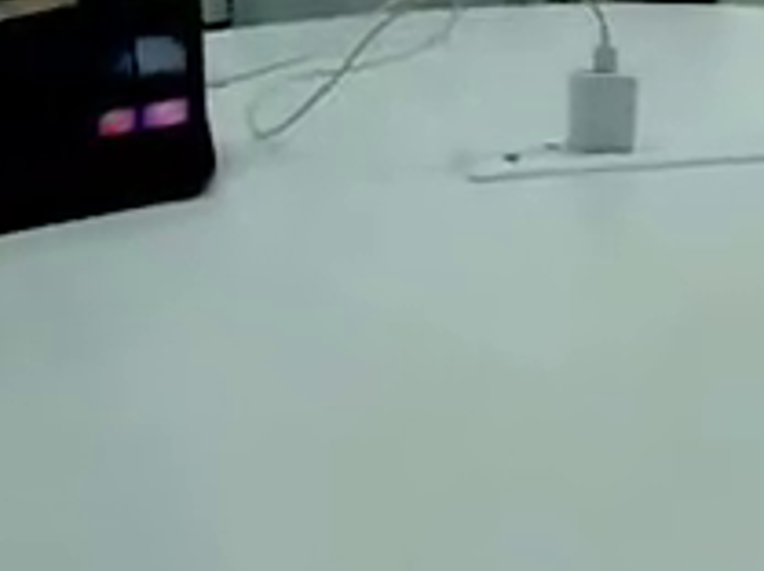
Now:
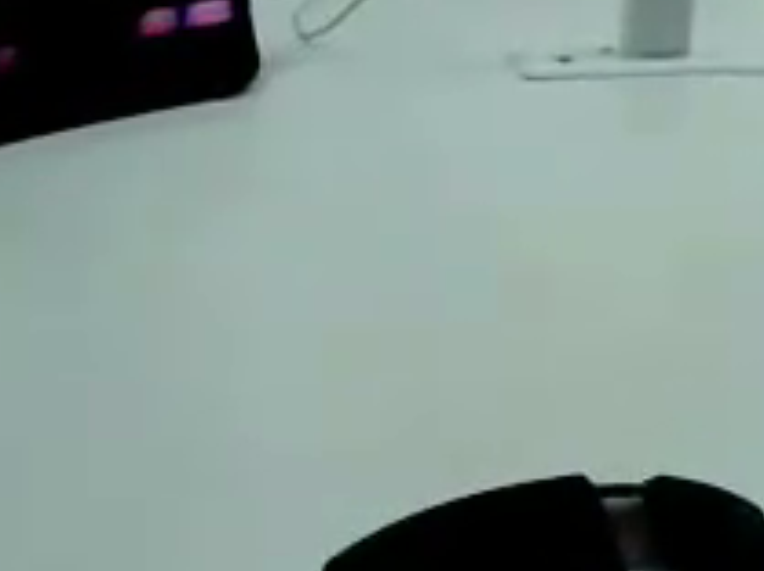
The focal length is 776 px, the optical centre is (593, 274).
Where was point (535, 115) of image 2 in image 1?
[486, 214]
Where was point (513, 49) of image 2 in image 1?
[464, 145]
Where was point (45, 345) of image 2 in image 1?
[21, 450]
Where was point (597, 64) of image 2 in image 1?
[544, 161]
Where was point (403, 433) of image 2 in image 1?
[369, 539]
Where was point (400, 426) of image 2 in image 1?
[366, 532]
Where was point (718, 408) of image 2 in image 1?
[667, 505]
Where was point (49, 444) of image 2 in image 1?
[30, 549]
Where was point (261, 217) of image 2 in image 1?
[224, 323]
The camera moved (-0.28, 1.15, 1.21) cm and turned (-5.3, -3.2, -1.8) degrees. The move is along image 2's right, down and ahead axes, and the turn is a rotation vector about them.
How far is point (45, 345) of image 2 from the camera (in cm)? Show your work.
In image 1: (21, 450)
Lens distortion: too large to triangulate
Depth by eye ≈ 23.4 cm
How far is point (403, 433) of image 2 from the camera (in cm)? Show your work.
In image 1: (369, 539)
Lens distortion: too large to triangulate
Depth by eye ≈ 21.5 cm
